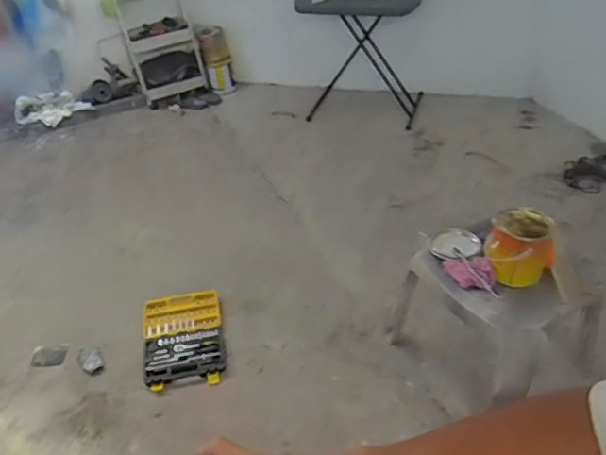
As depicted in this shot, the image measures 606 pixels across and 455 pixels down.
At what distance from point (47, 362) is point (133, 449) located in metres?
0.564

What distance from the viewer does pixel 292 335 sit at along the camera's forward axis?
2.071m

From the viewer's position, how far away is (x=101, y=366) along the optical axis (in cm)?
209.0

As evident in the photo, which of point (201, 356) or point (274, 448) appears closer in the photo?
point (274, 448)

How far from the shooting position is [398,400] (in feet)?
5.973

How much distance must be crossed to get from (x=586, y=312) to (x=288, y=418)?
903 millimetres

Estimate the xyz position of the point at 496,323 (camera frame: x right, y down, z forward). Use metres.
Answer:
(0.498, 0.247, 1.492)

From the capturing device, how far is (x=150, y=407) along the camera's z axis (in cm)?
188.6

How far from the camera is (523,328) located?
1.465 meters

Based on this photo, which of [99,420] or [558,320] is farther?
[99,420]

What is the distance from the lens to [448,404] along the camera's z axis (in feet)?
6.131

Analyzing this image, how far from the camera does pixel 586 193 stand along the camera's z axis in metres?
2.645

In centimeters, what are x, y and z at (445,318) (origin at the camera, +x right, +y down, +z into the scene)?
(50.4, 32.3, 205.1)

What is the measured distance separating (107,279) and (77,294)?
123 mm

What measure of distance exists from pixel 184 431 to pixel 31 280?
3.261ft

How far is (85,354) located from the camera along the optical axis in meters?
2.123

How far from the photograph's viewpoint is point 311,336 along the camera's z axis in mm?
2050

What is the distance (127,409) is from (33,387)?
0.385m

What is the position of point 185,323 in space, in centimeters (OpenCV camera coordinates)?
(-44.4, 36.2, 218.4)

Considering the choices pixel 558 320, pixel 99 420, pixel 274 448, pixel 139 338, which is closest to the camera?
pixel 558 320

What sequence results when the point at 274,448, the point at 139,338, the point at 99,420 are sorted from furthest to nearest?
the point at 139,338, the point at 99,420, the point at 274,448

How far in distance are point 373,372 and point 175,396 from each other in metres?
0.661
